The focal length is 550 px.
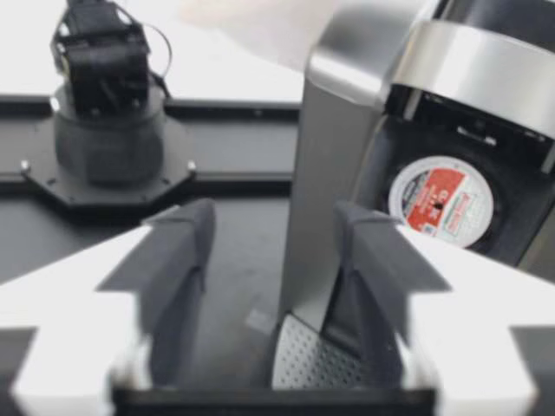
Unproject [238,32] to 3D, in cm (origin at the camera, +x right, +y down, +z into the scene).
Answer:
(-6.4, -32.4, 97.5)

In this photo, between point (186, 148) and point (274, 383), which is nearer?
point (274, 383)

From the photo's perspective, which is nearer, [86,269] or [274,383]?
[86,269]

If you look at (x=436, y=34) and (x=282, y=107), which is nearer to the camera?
(x=436, y=34)

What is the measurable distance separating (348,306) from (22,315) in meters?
0.440

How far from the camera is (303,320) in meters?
0.525

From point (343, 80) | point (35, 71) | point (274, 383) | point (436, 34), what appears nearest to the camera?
point (436, 34)

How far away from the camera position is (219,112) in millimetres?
814

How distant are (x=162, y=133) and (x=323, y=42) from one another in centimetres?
34.6

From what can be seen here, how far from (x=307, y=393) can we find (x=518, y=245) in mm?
257

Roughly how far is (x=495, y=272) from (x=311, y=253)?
1.275ft

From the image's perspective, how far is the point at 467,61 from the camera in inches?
9.65

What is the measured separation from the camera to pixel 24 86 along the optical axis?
79.8 centimetres

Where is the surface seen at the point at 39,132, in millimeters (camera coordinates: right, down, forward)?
(-295, -105, 691)

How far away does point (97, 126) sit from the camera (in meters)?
0.601

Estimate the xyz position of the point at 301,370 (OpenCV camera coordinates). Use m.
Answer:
(0.023, 0.136, 0.485)

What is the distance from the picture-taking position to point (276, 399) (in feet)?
0.198

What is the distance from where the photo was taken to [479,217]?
0.912 ft

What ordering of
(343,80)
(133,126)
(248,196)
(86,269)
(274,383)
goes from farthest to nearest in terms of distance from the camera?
(248,196), (133,126), (274,383), (343,80), (86,269)

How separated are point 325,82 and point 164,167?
357mm

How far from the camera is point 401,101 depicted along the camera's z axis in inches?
12.00

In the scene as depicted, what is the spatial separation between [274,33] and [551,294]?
3.090 feet

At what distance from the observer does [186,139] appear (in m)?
0.724
